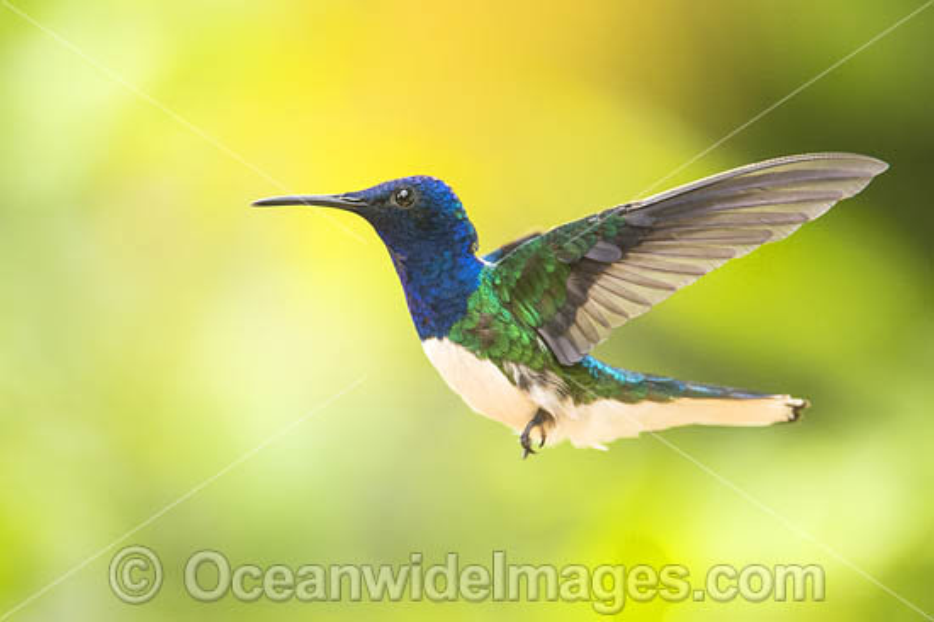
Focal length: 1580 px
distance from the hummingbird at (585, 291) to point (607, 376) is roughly 3 cm
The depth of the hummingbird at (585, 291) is 26 cm.
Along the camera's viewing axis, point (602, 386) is 29 cm out.
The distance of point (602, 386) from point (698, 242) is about 5 cm.
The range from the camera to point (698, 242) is 25 cm.
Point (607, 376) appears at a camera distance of 29 cm.
